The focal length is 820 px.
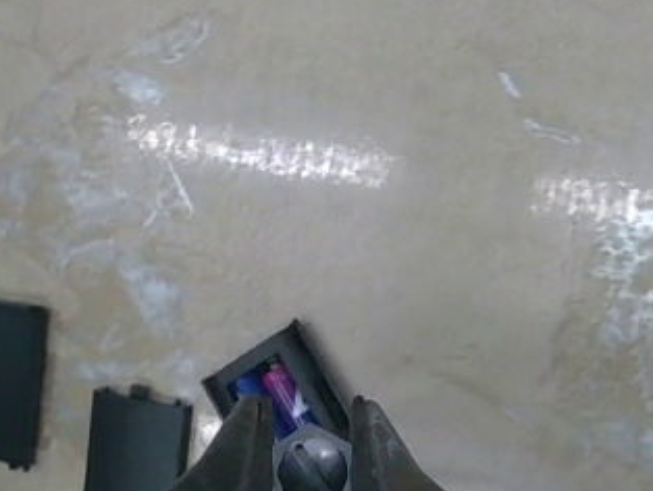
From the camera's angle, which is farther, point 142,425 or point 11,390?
point 11,390

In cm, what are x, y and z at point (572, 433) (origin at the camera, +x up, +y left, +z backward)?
(-5.5, -7.2, -23.5)

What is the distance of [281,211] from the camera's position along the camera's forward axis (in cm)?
27.1

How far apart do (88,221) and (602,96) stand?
178 millimetres

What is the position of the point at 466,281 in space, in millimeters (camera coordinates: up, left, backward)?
(-11, -42, -249)

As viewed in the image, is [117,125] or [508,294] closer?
[508,294]

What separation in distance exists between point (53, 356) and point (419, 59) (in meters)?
0.167

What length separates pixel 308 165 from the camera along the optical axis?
26.9 cm

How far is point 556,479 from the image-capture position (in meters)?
0.235

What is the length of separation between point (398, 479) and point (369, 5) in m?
0.196

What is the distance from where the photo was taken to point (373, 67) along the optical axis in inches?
10.38

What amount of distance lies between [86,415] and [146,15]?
0.143m

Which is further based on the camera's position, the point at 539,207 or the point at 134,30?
the point at 134,30

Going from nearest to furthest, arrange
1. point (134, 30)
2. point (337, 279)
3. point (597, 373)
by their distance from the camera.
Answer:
point (597, 373)
point (337, 279)
point (134, 30)

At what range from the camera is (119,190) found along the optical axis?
0.960 ft

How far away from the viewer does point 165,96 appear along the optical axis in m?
0.288

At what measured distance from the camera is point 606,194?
0.237 m

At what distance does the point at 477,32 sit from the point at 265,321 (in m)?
0.112

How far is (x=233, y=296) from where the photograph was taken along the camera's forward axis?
0.275m

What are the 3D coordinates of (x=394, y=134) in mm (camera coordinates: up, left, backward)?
(34, -21, -260)

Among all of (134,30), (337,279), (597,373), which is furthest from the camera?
(134,30)

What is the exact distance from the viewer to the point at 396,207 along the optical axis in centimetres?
25.8

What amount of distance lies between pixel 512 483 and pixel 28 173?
0.671 ft
